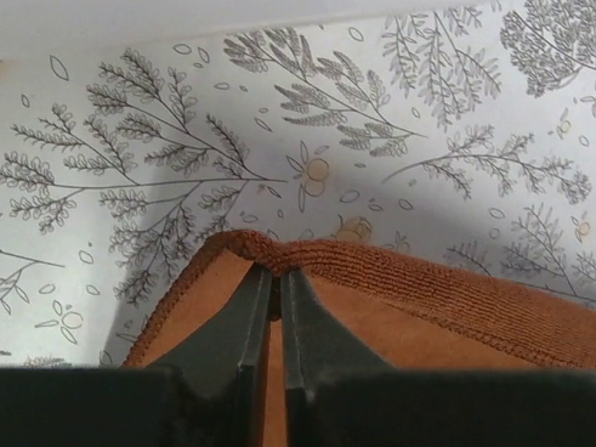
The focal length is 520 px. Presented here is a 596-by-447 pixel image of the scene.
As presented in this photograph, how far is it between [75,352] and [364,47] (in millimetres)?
184

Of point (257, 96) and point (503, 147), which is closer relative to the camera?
point (257, 96)

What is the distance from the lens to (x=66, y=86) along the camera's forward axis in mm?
195

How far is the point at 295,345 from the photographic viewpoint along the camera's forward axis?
0.088m

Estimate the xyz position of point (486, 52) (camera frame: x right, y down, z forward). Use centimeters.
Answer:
(9.0, -8.2, 24.8)

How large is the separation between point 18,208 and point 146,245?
0.170 ft

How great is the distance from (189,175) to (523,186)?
0.176 metres

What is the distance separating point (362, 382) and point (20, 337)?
0.729 ft

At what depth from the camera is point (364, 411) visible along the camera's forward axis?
3.3 centimetres

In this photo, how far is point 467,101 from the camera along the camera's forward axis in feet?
0.831

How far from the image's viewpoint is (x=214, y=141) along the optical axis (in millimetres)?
219

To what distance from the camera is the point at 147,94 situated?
205 mm

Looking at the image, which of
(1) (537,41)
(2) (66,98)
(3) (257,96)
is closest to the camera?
(2) (66,98)

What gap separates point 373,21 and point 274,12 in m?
0.130

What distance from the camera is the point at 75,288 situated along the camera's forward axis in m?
0.218

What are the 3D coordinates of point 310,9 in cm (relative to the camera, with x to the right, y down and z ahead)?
(0.3, -4.7, 11.2)

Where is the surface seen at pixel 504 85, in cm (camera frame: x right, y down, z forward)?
(10.2, -6.8, 25.7)

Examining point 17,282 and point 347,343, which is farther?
point 17,282

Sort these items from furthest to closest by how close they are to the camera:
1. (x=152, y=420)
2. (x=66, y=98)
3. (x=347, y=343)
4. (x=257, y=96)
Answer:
1. (x=257, y=96)
2. (x=66, y=98)
3. (x=347, y=343)
4. (x=152, y=420)

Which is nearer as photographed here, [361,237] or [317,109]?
[317,109]

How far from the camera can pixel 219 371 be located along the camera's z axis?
2.96 inches

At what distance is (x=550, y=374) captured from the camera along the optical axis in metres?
0.036

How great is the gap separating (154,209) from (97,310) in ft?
0.167
